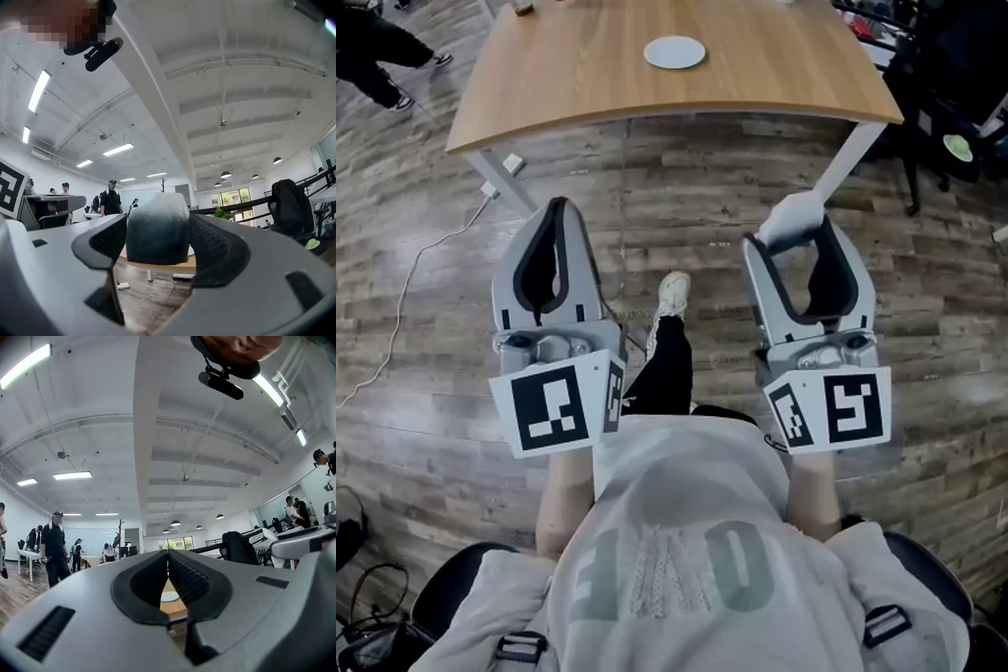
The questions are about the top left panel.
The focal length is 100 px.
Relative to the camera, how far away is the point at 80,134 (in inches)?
115.42

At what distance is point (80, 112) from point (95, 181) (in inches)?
204.02

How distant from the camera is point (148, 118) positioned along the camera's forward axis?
9.729 feet

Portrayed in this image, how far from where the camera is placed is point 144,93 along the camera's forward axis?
857 millimetres

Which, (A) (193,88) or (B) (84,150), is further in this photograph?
(B) (84,150)

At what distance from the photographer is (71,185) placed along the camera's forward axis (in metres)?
4.09

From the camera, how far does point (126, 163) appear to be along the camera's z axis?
5765mm

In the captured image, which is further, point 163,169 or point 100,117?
point 163,169

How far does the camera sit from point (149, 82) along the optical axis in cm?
76.9

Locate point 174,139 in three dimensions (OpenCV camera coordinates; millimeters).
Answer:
(122, -486, 1664)

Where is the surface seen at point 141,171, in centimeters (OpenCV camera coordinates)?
(-199.8, 27.6, 730.5)

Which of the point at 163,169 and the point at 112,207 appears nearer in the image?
the point at 112,207

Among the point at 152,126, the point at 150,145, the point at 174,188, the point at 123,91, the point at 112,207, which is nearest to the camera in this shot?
the point at 123,91

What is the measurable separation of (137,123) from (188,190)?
5.05m

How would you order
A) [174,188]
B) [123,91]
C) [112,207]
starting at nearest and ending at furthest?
[123,91] → [112,207] → [174,188]

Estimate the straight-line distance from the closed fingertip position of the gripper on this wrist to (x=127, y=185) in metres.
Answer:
8.01

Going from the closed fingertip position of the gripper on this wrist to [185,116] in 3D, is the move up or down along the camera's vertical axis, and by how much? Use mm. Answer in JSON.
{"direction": "up", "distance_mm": 1749}

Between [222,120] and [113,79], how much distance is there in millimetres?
2735

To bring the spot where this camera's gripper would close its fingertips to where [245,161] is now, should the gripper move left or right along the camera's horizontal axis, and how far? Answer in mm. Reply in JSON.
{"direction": "right", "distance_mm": 5391}

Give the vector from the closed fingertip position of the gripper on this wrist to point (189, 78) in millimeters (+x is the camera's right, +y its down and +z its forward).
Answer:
(570, -2139, 1753)

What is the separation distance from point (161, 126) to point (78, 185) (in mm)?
6303

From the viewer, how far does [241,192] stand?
21.755 ft

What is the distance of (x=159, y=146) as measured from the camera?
14.861 feet

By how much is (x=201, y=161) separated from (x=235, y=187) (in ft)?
12.04

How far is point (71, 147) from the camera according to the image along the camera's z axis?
3.44 m

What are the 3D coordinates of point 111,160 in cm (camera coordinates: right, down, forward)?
(-329.8, -44.2, 522.9)

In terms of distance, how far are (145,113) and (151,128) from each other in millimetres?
675
